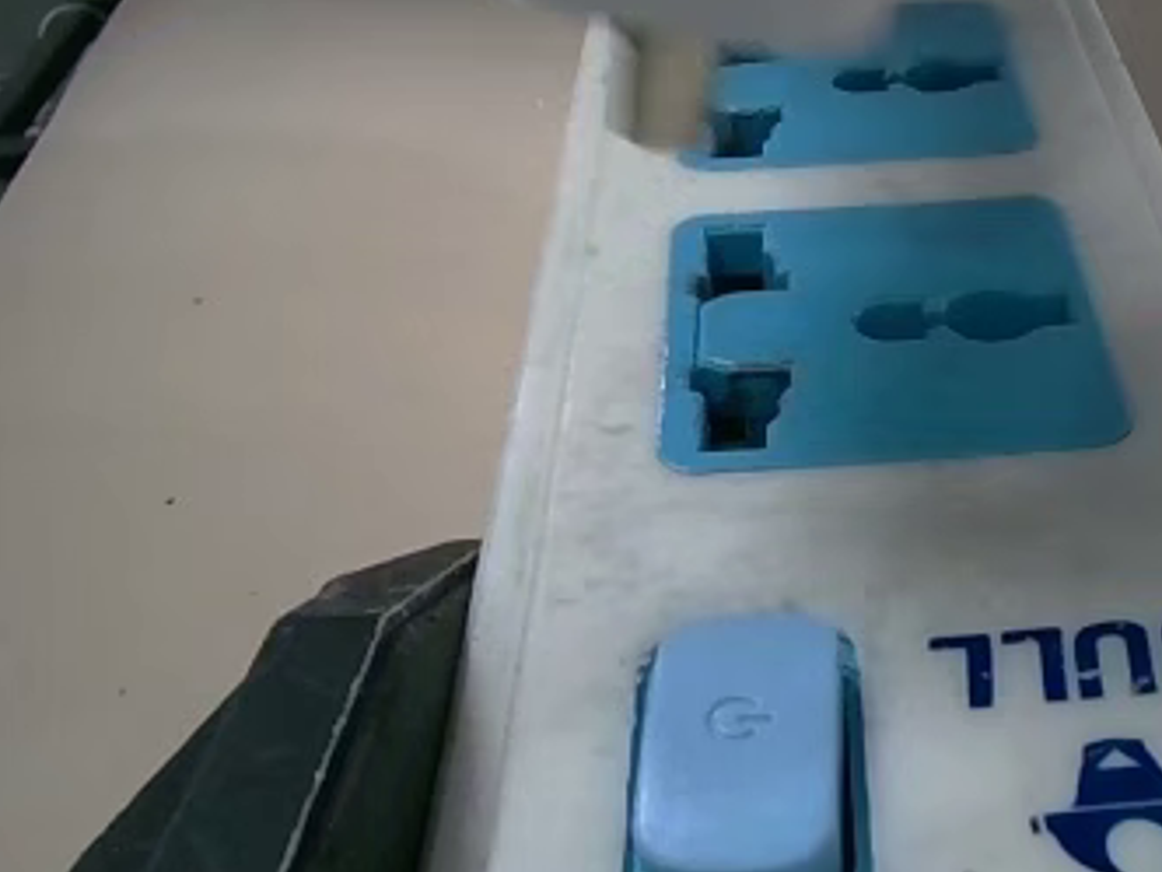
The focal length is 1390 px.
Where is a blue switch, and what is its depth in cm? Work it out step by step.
Pixel: (743, 723)
Edge pixels: (635, 766), (845, 766)
Size in the image = 845 - 635 = 210 px
True size ~ 1.1 cm
Depth = focal length * true size / size in the image = 1390 * 1.1 / 210 = 7.3 cm
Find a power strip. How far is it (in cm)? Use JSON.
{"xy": [1146, 852], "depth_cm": 6.7}
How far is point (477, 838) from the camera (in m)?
0.071
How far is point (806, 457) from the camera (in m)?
0.090
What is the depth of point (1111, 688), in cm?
7.4
